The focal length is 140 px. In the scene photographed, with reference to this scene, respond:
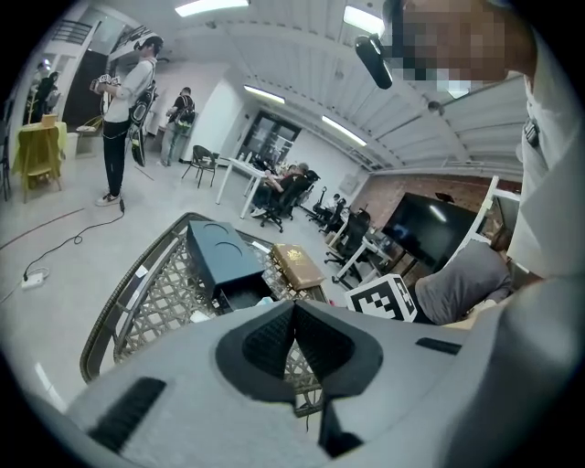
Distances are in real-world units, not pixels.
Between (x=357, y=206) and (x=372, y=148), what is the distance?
1.815 metres

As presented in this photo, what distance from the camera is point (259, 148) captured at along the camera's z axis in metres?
4.573

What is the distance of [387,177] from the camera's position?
3336 mm

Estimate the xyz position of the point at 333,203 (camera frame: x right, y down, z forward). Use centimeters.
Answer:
(127.4, -94.1, 412.7)

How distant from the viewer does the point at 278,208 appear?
2.264 m

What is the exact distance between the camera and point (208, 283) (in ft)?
0.952

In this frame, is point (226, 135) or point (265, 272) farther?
point (226, 135)

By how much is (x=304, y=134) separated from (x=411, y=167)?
11.616ft

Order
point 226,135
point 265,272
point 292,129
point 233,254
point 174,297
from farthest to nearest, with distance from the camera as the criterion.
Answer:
1. point 292,129
2. point 226,135
3. point 265,272
4. point 233,254
5. point 174,297

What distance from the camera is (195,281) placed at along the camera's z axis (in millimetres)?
313

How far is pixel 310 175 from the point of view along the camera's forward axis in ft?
6.683

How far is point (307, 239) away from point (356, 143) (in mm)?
3278

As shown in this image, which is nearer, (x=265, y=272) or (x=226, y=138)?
(x=265, y=272)

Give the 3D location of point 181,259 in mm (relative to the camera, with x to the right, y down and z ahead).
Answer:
(-321, 74, 335)

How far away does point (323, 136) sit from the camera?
13.088 ft

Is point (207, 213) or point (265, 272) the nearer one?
point (265, 272)

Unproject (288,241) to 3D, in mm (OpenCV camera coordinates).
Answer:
(-63, 139, 2346)

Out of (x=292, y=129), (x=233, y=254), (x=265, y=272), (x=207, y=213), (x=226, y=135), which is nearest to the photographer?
(x=233, y=254)

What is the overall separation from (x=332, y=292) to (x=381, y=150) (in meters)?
3.683

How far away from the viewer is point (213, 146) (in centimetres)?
347.6

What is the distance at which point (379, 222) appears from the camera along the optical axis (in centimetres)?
282.8

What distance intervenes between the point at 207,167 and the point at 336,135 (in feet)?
11.664

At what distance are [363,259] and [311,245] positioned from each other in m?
1.020
